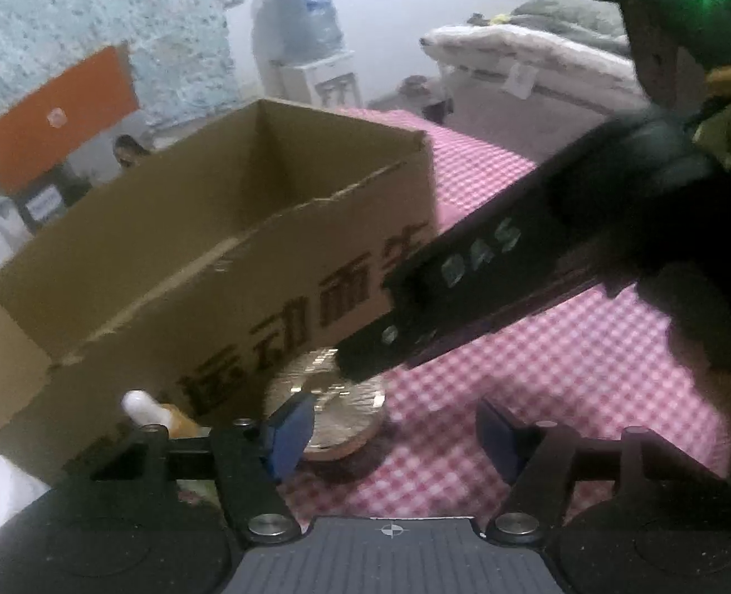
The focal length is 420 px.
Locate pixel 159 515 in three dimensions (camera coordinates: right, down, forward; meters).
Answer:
(-0.037, 0.038, 0.061)

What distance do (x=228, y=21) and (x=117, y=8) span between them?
497mm

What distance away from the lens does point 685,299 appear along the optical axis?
0.09 metres

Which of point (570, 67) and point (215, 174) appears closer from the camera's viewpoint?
point (215, 174)

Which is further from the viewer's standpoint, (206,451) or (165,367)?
(165,367)

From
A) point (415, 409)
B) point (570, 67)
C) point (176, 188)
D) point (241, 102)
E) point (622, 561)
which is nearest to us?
point (622, 561)

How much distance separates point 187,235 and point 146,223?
0.137 ft

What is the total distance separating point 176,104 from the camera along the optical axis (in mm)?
1505

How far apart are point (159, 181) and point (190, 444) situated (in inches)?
11.68

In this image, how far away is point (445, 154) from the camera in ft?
1.32

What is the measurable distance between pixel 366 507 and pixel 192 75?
5.947 ft

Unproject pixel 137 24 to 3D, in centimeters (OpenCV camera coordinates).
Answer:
(-92.4, -108.0, 122.3)

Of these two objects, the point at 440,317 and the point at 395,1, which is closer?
the point at 440,317

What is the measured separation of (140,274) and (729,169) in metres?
0.40

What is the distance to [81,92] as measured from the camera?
0.79m

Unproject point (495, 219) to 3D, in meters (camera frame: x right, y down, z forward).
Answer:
(0.028, -0.017, 0.086)

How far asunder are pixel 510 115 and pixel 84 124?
3.313 feet

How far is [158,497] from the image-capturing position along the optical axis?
0.07m

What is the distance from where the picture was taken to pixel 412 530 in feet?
0.20

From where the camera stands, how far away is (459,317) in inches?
3.88

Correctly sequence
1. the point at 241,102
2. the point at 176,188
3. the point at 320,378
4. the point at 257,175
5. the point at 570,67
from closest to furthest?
the point at 320,378 → the point at 176,188 → the point at 257,175 → the point at 570,67 → the point at 241,102

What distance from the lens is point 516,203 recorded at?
0.08 m

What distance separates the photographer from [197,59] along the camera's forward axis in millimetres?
1453
